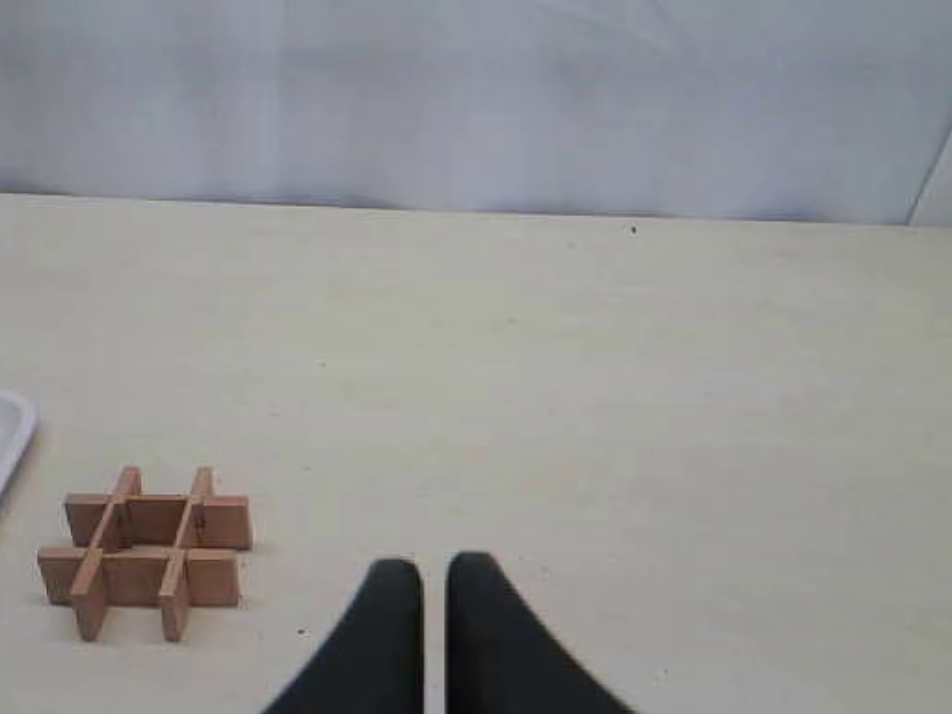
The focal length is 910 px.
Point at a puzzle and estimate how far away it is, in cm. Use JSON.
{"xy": [145, 553], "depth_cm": 35.7}
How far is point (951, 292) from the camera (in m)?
0.589
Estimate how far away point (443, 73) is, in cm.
61.6
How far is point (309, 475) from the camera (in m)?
0.430
